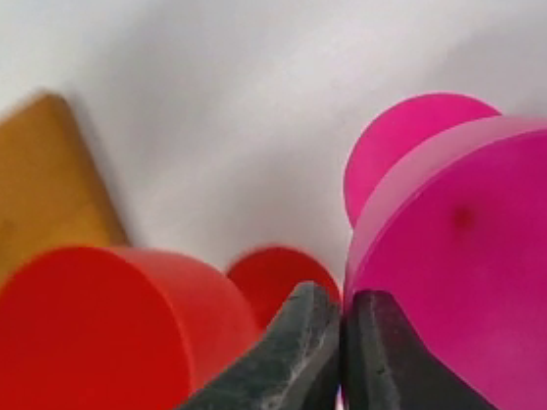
Could you figure out which of the point at (257,138) and the point at (406,358) is farther away?
point at (257,138)

Checking: how far is the point at (300,83) from my camera right now in mm? Leave out the unit.
403

What is the Euclidean distance between the point at (300,83) and the point at (344,95) in mm? Leave out the unit.
24

Does the point at (344,95) lie farther from the camera than the point at (38,277)? Yes or no?
Yes

Between the point at (38,277) and the point at (449,201), what's the distance in mm? Leave out the unit.
149

How far away does the point at (138,199) sit from the point where this was shot in mm? Leave out the unit.
434

How far are the point at (406,358) and the point at (138,199) from each other in mm? Leave out the unit.
343

What distance is the point at (449,201) from the camera at in mm? Leave out the unit.
168

